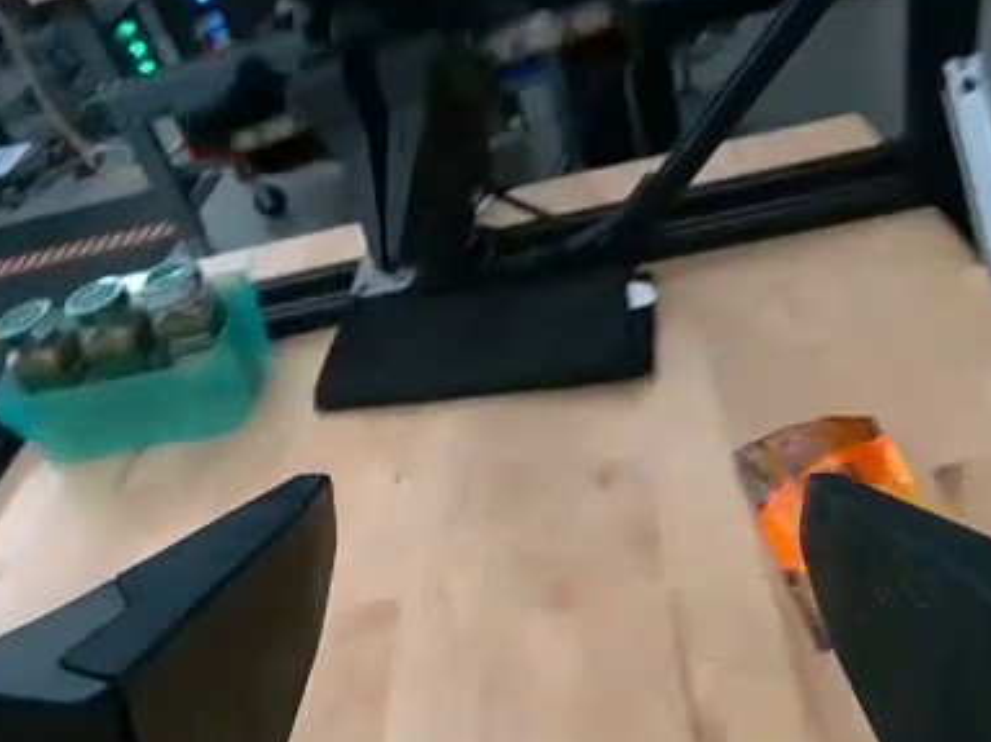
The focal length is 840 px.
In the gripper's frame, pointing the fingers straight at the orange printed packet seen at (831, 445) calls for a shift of 6.7 in right and 5.0 in down.
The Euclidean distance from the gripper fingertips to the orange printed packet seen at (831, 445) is 14.5 in.
